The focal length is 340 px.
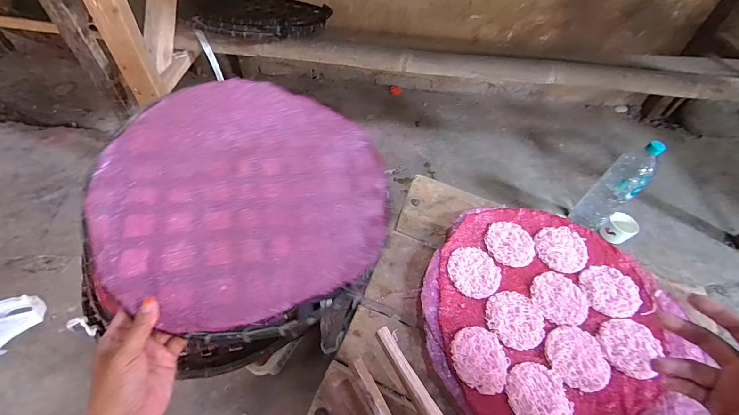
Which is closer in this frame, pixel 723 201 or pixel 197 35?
pixel 197 35

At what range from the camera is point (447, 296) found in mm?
490

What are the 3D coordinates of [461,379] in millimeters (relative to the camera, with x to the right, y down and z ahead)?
(116, 217, 422)

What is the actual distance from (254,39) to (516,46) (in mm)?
1005

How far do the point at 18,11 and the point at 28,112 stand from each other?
351 millimetres

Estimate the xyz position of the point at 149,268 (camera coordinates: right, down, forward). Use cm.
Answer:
(-24.2, 6.7, 36.6)

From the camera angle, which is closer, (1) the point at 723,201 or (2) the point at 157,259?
(2) the point at 157,259

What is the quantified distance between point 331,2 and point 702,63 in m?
1.187

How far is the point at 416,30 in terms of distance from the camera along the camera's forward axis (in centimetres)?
127.7

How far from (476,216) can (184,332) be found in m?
0.452

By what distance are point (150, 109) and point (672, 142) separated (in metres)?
1.698

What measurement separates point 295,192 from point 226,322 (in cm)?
17.8

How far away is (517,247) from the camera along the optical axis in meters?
0.549

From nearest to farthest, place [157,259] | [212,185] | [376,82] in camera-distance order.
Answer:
1. [157,259]
2. [212,185]
3. [376,82]

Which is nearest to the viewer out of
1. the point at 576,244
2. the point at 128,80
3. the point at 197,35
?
the point at 576,244

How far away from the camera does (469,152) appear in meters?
1.192

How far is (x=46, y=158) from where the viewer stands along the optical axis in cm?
107.5

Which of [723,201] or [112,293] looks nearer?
[112,293]

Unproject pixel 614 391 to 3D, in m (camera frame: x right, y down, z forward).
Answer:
(0.315, 0.236, 0.434)

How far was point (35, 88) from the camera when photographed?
1306mm

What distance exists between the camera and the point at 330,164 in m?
0.479

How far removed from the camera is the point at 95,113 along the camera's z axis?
1219mm

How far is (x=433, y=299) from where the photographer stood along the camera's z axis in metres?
0.483
